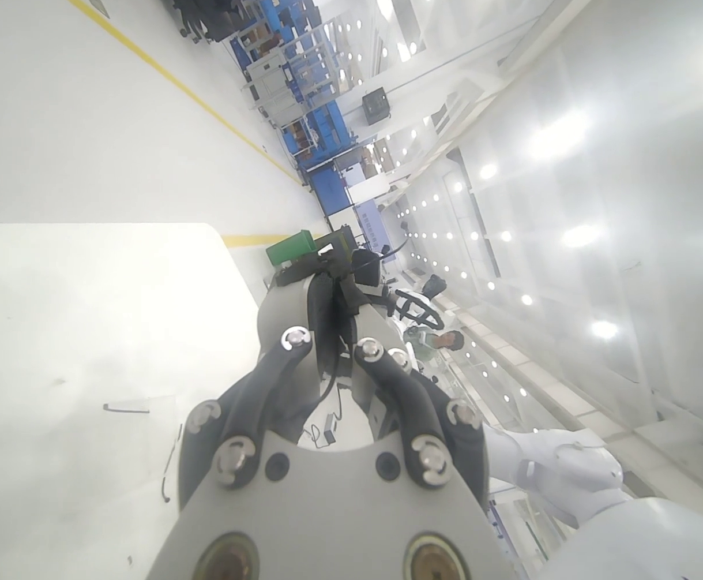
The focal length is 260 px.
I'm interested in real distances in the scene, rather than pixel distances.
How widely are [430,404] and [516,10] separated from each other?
5831mm

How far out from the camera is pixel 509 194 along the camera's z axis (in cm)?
513.1

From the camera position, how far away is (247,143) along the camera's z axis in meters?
3.42

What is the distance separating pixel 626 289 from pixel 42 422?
18.099ft

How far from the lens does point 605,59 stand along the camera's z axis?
10.271 ft

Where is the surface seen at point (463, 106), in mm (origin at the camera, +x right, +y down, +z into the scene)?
(2094, -3456, 4853)

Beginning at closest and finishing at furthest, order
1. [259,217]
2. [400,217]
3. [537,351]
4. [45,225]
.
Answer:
[45,225]
[259,217]
[537,351]
[400,217]

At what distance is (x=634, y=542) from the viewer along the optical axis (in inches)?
12.44

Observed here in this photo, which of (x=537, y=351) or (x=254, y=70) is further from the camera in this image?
(x=537, y=351)

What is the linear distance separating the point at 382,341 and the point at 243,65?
6149 mm

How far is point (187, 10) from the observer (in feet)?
8.51

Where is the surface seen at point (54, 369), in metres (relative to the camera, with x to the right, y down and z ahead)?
(-0.326, 0.086, 0.268)

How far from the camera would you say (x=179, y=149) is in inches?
72.99

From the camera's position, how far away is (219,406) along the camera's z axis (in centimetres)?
7.4

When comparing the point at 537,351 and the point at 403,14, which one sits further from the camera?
the point at 537,351

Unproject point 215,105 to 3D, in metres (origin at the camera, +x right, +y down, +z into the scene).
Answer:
(-1.552, -2.097, 2.787)

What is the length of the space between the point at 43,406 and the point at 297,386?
0.35 metres

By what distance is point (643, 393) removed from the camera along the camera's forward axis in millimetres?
4200

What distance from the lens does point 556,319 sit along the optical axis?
5.20 meters

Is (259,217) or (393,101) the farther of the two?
(393,101)

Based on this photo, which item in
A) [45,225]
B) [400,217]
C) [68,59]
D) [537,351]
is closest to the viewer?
[45,225]

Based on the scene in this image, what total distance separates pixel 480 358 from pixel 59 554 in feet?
25.60

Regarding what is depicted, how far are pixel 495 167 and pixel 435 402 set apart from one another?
6372 mm
